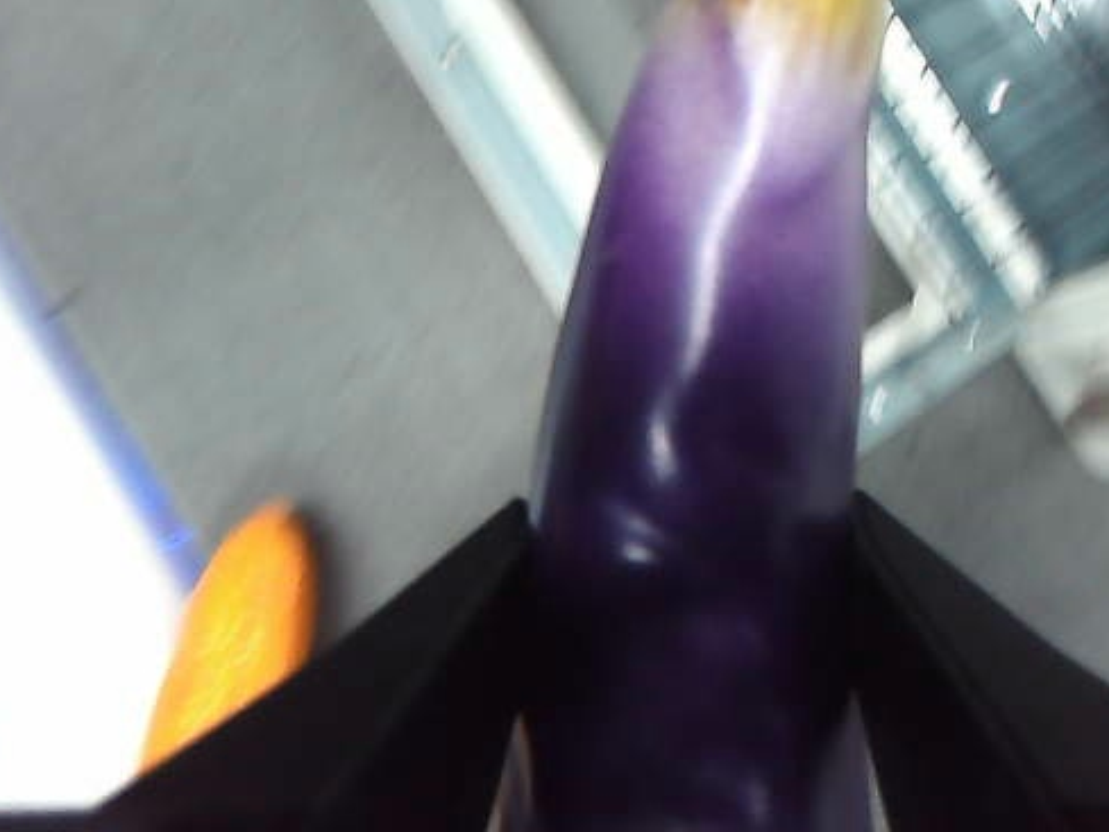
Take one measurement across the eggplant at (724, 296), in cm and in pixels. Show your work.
Actual size: about 3.0 cm
Opposite edges: (573, 292), (865, 301)
Apparent size = sqrt((865 - 573)^2 + (301 - 292)^2) = 292 px
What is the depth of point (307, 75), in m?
0.408
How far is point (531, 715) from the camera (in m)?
0.100
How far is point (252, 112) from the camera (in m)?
0.400
